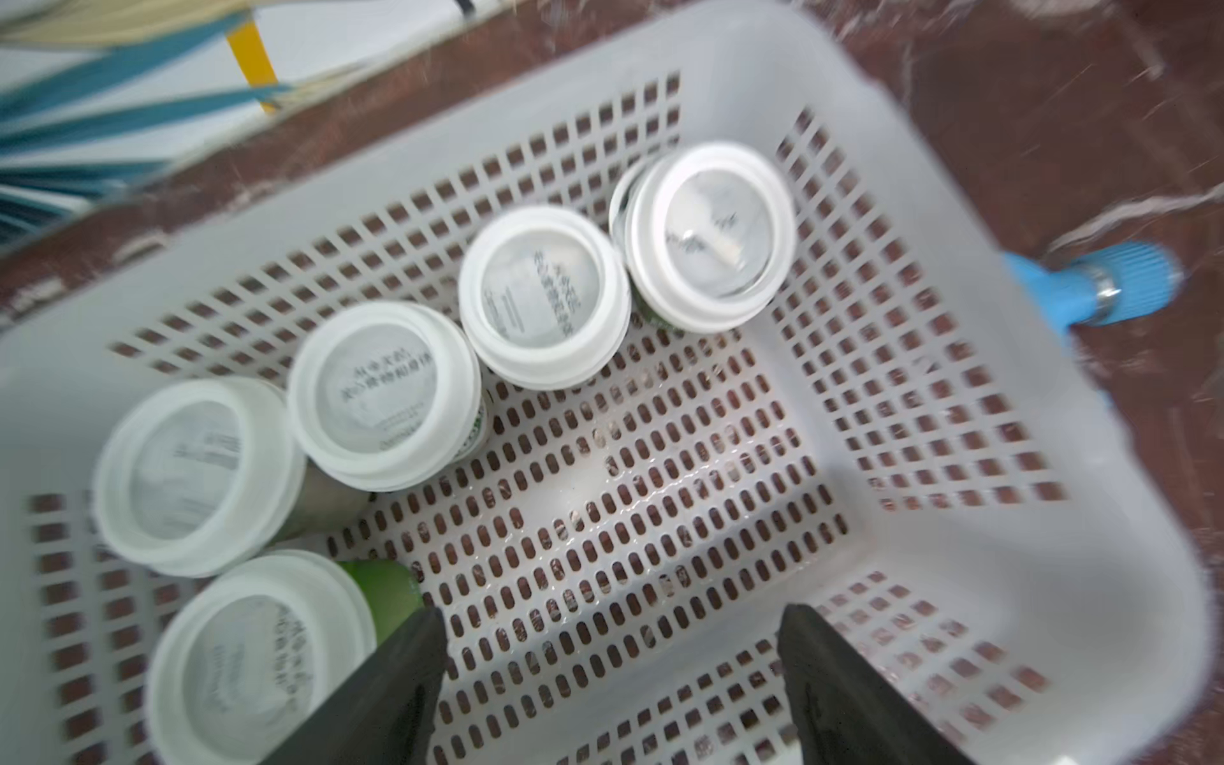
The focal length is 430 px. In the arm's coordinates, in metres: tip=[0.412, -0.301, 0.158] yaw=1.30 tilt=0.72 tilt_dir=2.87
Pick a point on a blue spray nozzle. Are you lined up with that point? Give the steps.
Blue spray nozzle: at (1114, 291)
Going straight down, the gripper lands at: (612, 551)
Error right in the image ~ 0.259 m
Error up in the image ~ 0.120 m
Image right, in the arm's axes = (cos(yaw), sin(yaw)) = (cos(1.30), sin(1.30)) = (0.267, 0.964)
Image up, in the arm's axes = (-sin(yaw), cos(yaw)) = (-0.964, 0.267)
Move = error right * image right + error up * image up = 0.259 * (0.267, 0.964) + 0.120 * (-0.964, 0.267) = (-0.047, 0.282) m
New position = tip + move = (0.412, -0.301) + (-0.047, 0.282) = (0.365, -0.019) m
Distance to move = sqrt((-0.047)**2 + 0.282**2) = 0.286 m
Lined up (within 0.02 m)? 0.286 >= 0.02, so no
